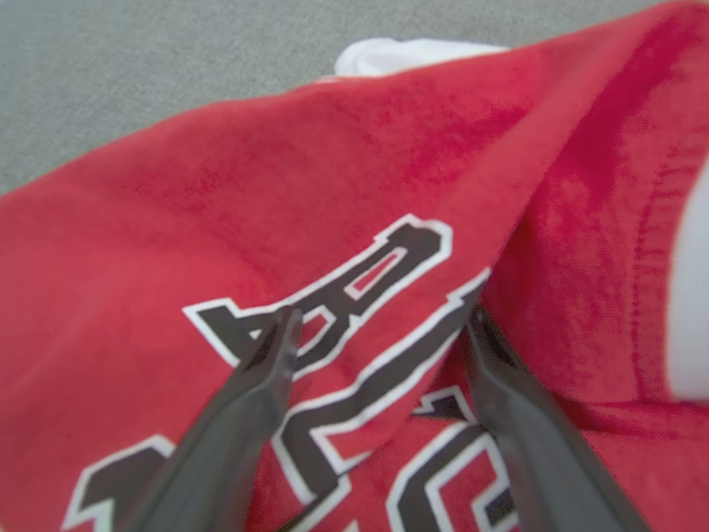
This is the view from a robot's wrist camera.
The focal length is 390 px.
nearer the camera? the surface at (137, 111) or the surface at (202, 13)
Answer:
The surface at (137, 111)
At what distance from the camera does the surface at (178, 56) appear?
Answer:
Approx. 8.6 inches
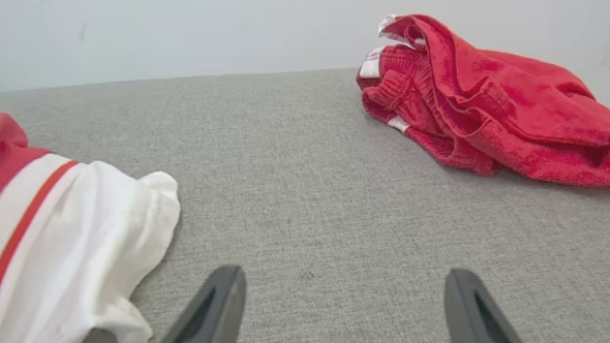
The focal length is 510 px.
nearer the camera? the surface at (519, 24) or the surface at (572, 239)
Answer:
The surface at (572, 239)
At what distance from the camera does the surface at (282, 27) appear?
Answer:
Approx. 25.6 inches
